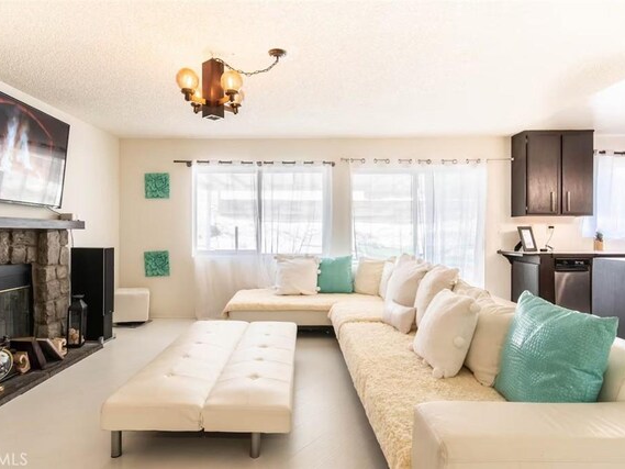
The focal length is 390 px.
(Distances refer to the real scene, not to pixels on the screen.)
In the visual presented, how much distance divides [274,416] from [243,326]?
4.96ft

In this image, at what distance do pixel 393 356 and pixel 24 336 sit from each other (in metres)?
3.22

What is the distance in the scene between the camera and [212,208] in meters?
5.23

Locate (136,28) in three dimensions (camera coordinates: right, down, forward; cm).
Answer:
(-106, -125, 236)

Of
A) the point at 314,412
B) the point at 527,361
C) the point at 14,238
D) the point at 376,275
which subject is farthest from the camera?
the point at 376,275

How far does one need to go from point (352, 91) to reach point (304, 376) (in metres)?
2.46

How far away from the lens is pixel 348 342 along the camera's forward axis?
2849mm

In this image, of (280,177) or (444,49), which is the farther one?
(280,177)

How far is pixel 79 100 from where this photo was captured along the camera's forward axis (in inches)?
145

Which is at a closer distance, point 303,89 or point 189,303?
point 303,89

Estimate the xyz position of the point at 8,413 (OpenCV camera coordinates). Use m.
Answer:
(-1.92, 1.13, 2.44)

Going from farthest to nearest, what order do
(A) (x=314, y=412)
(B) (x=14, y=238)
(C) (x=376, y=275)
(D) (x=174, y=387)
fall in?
(C) (x=376, y=275) → (B) (x=14, y=238) → (A) (x=314, y=412) → (D) (x=174, y=387)

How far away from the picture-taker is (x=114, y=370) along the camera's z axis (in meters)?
3.24

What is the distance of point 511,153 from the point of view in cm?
532

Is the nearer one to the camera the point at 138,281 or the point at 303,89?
the point at 303,89

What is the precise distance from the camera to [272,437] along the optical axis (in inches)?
86.9

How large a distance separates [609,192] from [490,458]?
5451mm

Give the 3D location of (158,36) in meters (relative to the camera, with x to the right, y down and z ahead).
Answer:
(-0.97, -1.25, 2.47)

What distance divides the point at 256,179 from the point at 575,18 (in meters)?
3.71

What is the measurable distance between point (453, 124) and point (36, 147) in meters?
4.28

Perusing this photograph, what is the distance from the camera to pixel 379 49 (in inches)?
106

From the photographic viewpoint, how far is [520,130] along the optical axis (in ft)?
16.4

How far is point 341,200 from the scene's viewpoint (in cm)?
528
